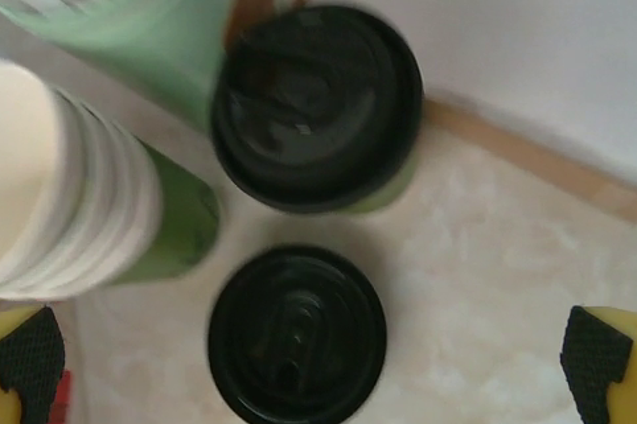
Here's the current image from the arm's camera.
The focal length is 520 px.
Report the distance the black lid at (317, 108) lies ahead of the fingertips along the gripper's heading. A rough figure will do. Reply in plain English.
0.11 m ahead.
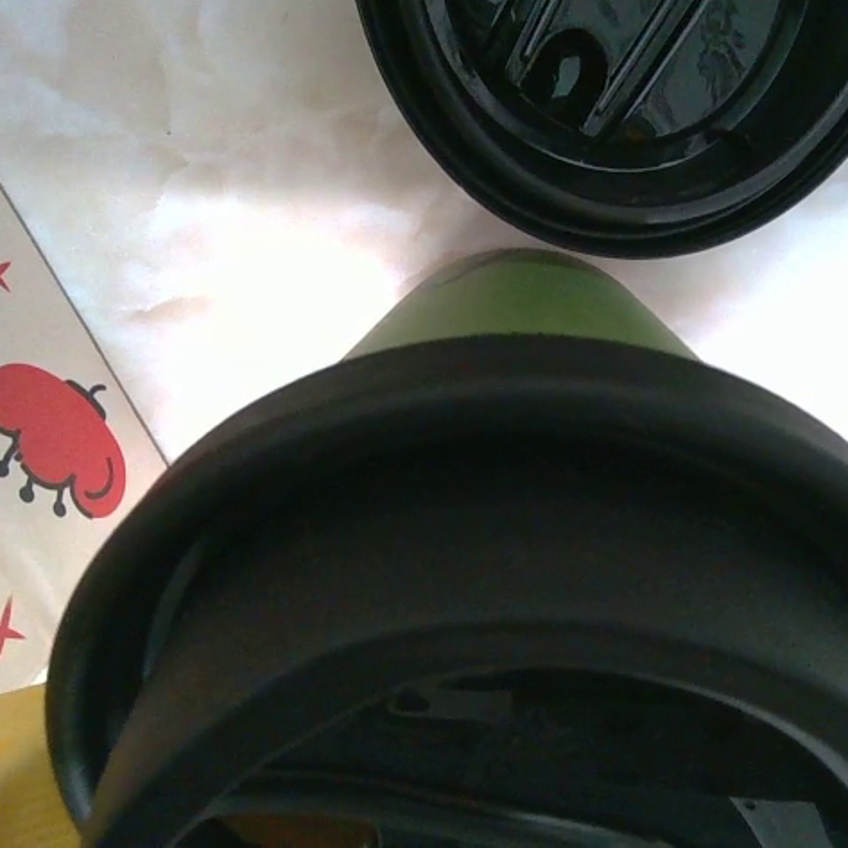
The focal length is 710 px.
Report the distance the loose black lid at (642, 115) lies ahead of the fingertips along the gripper's heading. A rough figure will do. Reply in plain English.
0.07 m ahead.
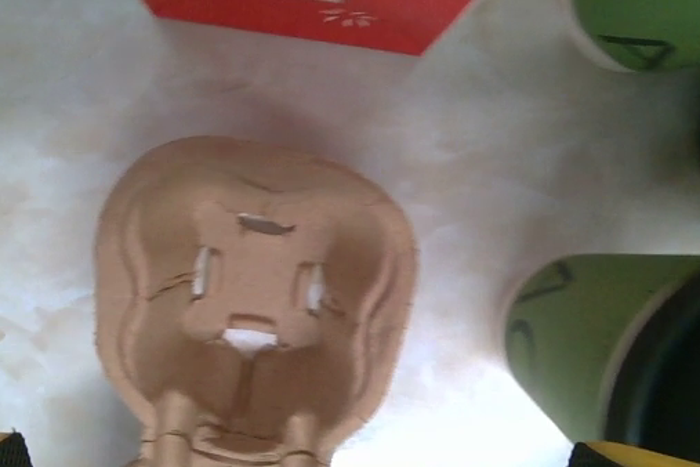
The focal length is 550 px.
Report the distance the tray at (257, 306) lies ahead of the fingertips along the gripper's heading. A rough figure will do. Reply in plain English.
0.13 m ahead.
